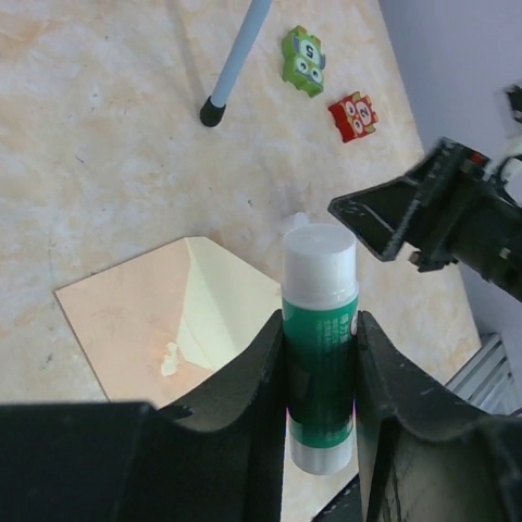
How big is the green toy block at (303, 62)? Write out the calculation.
Physical size ≈ 7.5 cm
Edge pixels: (303, 27), (303, 90)
Size in pixels = 90 - 27 = 63 px
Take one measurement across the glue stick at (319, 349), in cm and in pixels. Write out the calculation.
Physical size ≈ 1.7 cm
Edge pixels: (287, 349), (353, 349)
Size in pixels = 353 - 287 = 66 px
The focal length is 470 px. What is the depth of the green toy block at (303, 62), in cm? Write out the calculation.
Distance from the camera = focal length · physical size / size in pixels = 470 · 7.5 / 63 = 56.0 cm
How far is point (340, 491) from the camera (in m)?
0.476
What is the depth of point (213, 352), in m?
0.396
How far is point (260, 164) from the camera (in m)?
0.477
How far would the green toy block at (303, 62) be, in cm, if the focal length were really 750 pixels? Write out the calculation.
Distance from the camera = focal length · physical size / size in pixels = 750 · 7.5 / 63 = 89.3 cm
